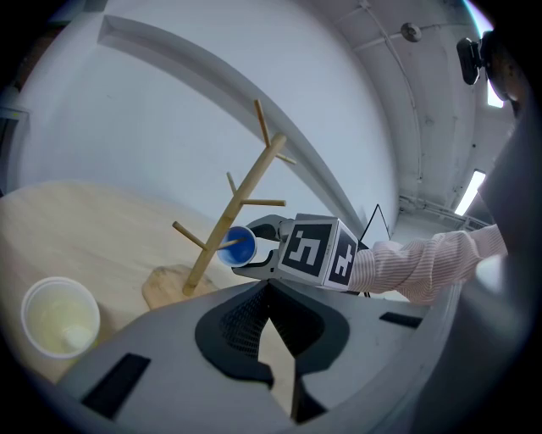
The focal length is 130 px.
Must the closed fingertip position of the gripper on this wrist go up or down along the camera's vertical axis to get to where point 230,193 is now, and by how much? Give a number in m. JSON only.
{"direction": "up", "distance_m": 0.170}

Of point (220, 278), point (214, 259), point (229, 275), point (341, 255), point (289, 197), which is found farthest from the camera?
point (289, 197)

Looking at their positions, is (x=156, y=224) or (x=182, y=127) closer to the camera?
(x=156, y=224)

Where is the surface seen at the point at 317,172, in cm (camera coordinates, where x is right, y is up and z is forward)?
(40.6, 33.7, 100.3)

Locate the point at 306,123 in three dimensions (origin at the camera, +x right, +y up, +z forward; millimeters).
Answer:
(237, 552, 677)

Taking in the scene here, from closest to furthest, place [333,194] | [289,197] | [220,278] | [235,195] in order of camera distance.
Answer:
[235,195]
[220,278]
[289,197]
[333,194]

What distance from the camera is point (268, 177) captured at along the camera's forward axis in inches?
32.83

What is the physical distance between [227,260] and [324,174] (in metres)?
1.003

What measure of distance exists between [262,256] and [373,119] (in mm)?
1828

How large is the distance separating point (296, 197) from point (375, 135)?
131.0cm

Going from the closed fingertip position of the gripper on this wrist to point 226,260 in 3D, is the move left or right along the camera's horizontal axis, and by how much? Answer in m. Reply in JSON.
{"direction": "left", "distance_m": 0.080}

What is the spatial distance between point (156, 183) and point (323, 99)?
3.892 ft

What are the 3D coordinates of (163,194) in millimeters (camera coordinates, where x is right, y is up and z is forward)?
(-570, 100, 581)

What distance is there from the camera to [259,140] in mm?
732

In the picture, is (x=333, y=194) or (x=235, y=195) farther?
(x=333, y=194)

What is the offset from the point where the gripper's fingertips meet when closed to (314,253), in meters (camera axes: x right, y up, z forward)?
(0.036, 0.015, 0.006)

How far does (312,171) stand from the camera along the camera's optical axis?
38.49 inches

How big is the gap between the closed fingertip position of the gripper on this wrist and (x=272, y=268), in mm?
77

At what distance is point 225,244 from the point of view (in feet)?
0.721

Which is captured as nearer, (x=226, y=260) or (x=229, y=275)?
(x=226, y=260)

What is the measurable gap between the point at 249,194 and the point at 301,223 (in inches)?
3.48

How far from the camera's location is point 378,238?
1403mm

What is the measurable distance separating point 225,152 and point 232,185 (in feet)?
1.883

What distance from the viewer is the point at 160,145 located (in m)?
0.501

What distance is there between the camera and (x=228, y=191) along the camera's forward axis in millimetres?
747

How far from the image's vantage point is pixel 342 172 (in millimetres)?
948

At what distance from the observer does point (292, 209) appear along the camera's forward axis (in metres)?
1.003
